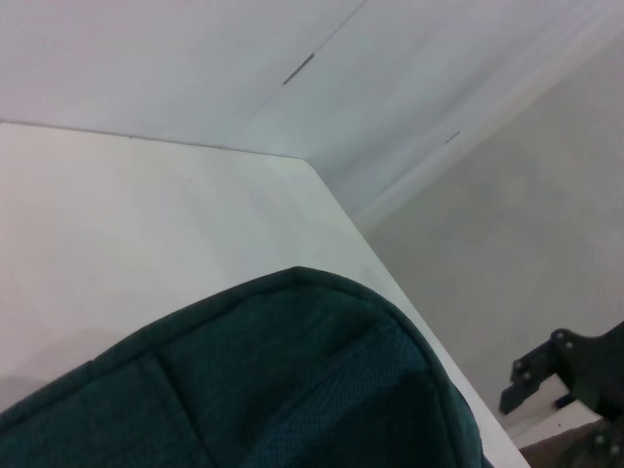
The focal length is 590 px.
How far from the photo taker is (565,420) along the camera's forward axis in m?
1.57

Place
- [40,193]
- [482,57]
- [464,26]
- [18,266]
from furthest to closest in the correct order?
1. [482,57]
2. [464,26]
3. [40,193]
4. [18,266]

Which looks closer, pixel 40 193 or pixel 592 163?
pixel 40 193

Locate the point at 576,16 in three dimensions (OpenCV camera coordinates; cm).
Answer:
(46.0, -37.6, 101.8)

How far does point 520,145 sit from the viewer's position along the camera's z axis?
60.45 inches

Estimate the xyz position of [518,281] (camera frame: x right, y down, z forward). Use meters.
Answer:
(0.555, 0.116, 1.561)

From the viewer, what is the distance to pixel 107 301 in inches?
15.32

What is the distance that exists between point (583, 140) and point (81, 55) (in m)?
1.38

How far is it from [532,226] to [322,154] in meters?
0.89

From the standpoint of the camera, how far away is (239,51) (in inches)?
19.83

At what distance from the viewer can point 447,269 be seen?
5.316ft

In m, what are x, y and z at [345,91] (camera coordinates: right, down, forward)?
(0.048, -0.174, 0.709)

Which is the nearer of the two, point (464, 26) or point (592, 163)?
point (464, 26)

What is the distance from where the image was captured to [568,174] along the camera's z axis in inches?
59.10

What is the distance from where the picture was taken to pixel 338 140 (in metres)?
0.85

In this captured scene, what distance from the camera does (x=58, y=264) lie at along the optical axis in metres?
0.38

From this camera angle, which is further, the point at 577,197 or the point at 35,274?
the point at 577,197

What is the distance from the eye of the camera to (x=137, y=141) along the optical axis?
0.53 meters

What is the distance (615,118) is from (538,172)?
0.21 meters

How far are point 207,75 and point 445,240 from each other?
1.21 meters

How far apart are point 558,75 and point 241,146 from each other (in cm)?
101.8

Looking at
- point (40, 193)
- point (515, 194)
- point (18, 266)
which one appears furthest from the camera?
point (515, 194)

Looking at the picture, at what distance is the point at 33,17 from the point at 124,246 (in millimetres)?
162
